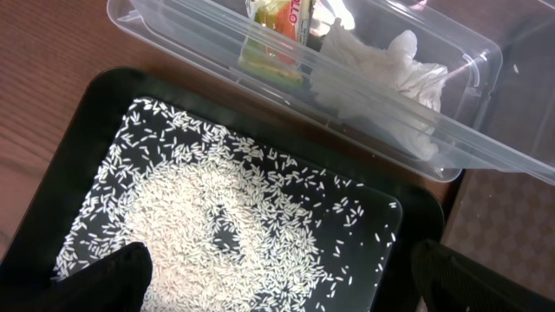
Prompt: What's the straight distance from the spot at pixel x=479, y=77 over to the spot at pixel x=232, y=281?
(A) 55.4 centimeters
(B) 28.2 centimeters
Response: B

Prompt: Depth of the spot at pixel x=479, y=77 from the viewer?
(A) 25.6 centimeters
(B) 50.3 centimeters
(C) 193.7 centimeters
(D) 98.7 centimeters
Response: A

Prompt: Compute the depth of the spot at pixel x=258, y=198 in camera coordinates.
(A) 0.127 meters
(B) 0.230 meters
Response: B

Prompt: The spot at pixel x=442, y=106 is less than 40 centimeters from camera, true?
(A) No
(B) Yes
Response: B

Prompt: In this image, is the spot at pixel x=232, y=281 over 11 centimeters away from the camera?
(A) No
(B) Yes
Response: B

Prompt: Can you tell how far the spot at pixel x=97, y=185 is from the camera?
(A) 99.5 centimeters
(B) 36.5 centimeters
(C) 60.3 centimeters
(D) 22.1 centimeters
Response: D

